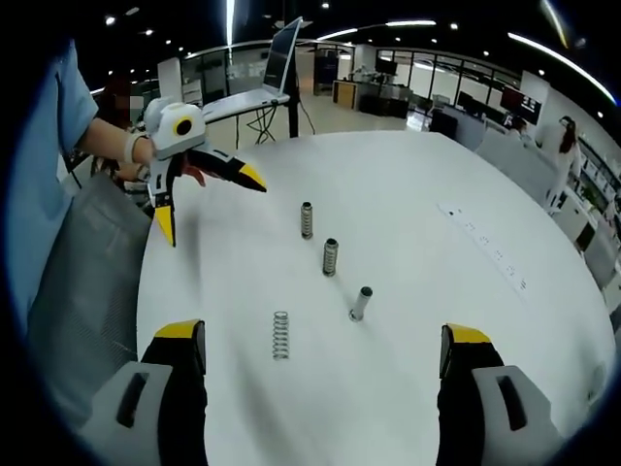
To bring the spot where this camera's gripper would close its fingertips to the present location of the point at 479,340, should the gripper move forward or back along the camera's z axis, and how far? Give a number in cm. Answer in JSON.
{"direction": "back", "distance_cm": 6.0}

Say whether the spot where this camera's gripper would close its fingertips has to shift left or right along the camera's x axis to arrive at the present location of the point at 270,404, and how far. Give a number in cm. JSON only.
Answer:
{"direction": "left", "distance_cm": 5.2}

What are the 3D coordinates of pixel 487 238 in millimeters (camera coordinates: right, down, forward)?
(340, 3, 314)

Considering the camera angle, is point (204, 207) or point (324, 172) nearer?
point (204, 207)

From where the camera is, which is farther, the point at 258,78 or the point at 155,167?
the point at 258,78

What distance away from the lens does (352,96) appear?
3.876 metres

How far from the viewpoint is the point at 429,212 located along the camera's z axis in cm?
35.9

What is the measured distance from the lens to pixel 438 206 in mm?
374

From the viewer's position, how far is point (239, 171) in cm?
25.5

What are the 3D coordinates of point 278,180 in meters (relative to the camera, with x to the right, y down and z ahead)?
(-0.085, -0.121, 0.421)

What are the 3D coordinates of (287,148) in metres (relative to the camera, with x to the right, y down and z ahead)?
(-0.091, -0.257, 0.552)

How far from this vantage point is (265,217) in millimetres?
335

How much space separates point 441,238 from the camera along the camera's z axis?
1.020 feet

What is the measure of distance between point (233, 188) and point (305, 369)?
363 millimetres

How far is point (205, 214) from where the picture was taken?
1.122ft

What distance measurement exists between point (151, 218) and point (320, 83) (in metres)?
6.049

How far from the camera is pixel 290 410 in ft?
0.475

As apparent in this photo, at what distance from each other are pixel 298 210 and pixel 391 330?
0.785ft

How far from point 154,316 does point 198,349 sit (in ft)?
0.695

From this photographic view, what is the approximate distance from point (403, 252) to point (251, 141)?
279.0 centimetres

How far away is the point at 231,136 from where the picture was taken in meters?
2.689

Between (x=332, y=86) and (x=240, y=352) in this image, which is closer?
(x=240, y=352)

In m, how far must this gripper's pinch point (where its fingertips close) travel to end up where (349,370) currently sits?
0.094

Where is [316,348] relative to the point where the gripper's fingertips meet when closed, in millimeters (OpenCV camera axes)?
(-6, 55, 69)

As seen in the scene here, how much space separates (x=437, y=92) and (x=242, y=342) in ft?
19.708

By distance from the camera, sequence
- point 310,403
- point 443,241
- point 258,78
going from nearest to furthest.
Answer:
point 310,403
point 443,241
point 258,78

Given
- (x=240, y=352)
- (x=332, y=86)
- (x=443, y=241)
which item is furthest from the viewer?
(x=332, y=86)
